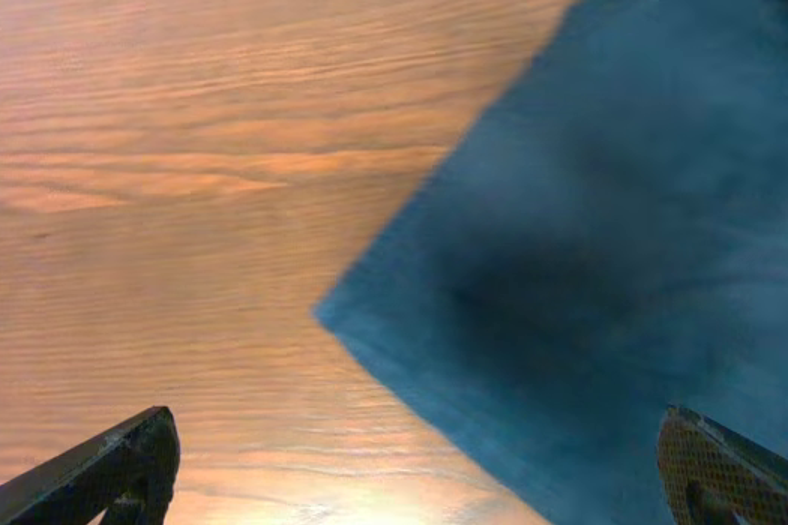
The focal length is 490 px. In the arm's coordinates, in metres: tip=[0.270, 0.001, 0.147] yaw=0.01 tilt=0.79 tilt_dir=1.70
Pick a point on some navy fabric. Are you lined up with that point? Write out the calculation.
Navy fabric: at (623, 267)
Spot straight below the gripper: (451, 446)
Error right in the image: about 0.091 m
Error up in the image: about 0.087 m
Image right, in the arm's axes = (cos(yaw), sin(yaw)) = (cos(0.01), sin(0.01)) = (1.000, 0.010)
Image up, in the arm's axes = (-sin(yaw), cos(yaw)) = (-0.010, 1.000)
Move = error right * image right + error up * image up = 0.091 * (1.000, 0.010) + 0.087 * (-0.010, 1.000) = (0.090, 0.088) m
Goal = tip + move = (0.270, 0.001) + (0.090, 0.088) = (0.360, 0.089) m
Length of the move = sqrt(0.090^2 + 0.088^2) = 0.126 m
Lined up (within 0.02 m)? 0.126 >= 0.02, so no
